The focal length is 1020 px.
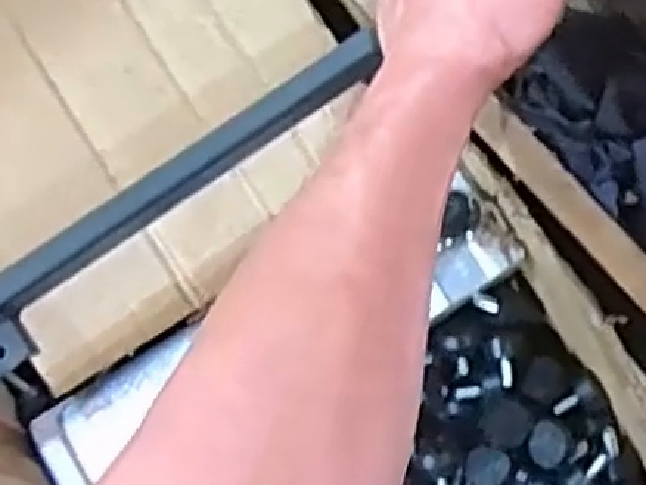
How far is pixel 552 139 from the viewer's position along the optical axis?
56.4 centimetres

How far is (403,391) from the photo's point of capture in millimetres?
390

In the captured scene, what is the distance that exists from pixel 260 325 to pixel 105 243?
0.194 metres

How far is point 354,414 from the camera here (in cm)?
35.6

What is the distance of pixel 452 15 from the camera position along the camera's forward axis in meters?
0.449

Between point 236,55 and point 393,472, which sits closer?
point 393,472

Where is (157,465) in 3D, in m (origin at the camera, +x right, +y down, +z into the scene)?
(-0.049, 0.066, 0.318)

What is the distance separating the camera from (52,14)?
62.9 centimetres

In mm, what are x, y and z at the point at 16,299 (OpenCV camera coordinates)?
(-150, 28, 524)

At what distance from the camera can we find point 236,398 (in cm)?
33.3

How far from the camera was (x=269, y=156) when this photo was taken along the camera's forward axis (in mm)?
634

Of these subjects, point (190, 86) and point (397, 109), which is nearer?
point (397, 109)

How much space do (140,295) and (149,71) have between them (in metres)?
0.136

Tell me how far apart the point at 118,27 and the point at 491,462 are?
0.348 meters

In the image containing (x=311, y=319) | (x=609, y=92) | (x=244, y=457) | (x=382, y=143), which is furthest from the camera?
(x=609, y=92)

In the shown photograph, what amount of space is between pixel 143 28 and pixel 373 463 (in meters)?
0.358

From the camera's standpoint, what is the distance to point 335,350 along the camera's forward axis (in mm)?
359

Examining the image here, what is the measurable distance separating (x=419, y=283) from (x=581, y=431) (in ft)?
0.872

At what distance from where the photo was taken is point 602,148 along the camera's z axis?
553 mm

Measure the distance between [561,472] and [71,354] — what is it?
30.1 cm

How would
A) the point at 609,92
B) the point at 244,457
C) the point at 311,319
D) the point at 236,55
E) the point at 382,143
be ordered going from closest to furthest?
the point at 244,457, the point at 311,319, the point at 382,143, the point at 609,92, the point at 236,55

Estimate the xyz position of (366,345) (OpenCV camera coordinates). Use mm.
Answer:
(16, 37, 372)

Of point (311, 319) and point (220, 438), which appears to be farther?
point (311, 319)
